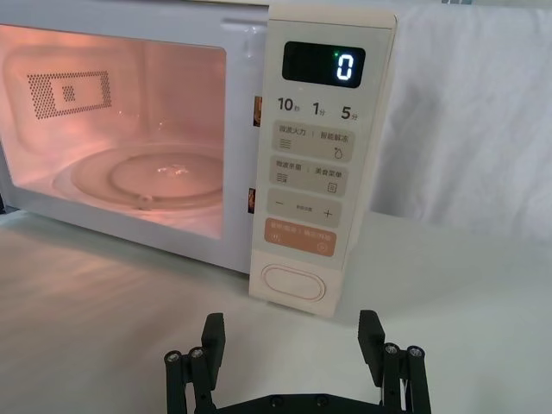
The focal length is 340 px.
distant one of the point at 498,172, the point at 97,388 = the point at 498,172
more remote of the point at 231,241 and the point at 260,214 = the point at 231,241
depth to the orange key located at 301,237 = 27.2 cm
